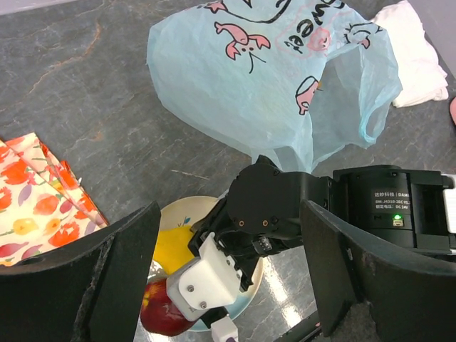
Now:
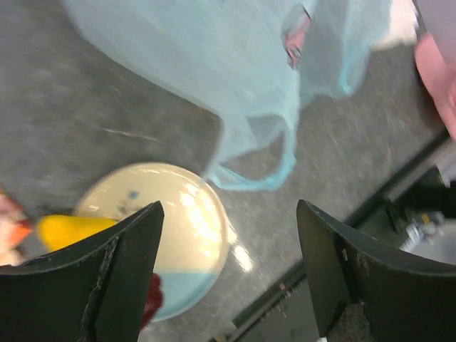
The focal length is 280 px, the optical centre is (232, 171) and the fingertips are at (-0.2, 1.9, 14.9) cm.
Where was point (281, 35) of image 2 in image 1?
[293, 97]
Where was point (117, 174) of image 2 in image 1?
[176, 203]
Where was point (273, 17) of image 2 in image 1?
[287, 82]
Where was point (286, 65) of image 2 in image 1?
[296, 113]
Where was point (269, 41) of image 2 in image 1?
[284, 98]
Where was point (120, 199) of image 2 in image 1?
[176, 223]
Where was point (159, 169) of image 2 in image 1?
[208, 201]
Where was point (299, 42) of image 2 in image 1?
[308, 97]
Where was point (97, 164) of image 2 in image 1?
[162, 195]
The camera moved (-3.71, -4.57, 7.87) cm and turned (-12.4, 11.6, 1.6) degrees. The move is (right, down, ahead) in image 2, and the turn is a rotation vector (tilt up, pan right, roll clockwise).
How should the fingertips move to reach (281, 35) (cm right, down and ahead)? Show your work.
Same point in image 1: (293, 97)
Lens distortion: small
With the camera's turn undone = (293, 97) rotated by (12.4, -11.6, -1.6) degrees = (235, 29)
Shift in x = 235 - 281 = -46 px
Pixels from centre = 235 - 232 = 3 px
Depth = (focal length * move right - pixels from centre * move ahead) / shift = (280 * (-3.71) - 3 * 7.87) / (-46) = (-1038.8 - 23.61) / (-46) = -1062.41 / (-46) = 23.1 cm
Right of the camera = (x - centre x) * depth / focal length = (281 - 232) * 23.1 / 280 = 4.0 cm
Down from the camera = (y - centre y) * depth / focal length = (35 - 171) * 23.1 / 280 = -11.2 cm
From the fingertips = (right, down, depth) - fingertips = (4.0, -11.2, 23.1) - (-0.2, 1.9, 14.9) = (4.2, -13.1, 8.2) cm
Between the fingers? no
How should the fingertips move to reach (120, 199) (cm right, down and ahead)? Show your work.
Same point in image 1: (176, 223)
Lens distortion: small
With the camera's turn undone = (176, 223) rotated by (12.4, -11.6, -1.6) degrees = (116, 165)
Shift in y = 165 - 199 = -34 px
Pixels from centre = 165 - 171 = -6 px
Depth = (focal length * move down - pixels from centre * move ahead) / shift = (280 * (-4.57) - (-6) * 7.87) / (-34) = (-1279.6 - (-47.22)) / (-34) = -1232.38 / (-34) = 36.2 cm
Right of the camera = (x - centre x) * depth / focal length = (120 - 232) * 36.2 / 280 = -14.5 cm
Down from the camera = (y - centre y) * depth / focal length = (199 - 171) * 36.2 / 280 = 3.6 cm
From the fingertips = (right, down, depth) - fingertips = (-14.5, 3.6, 36.2) - (-0.2, 1.9, 14.9) = (-14.3, 1.7, 21.3) cm
Between the fingers? no
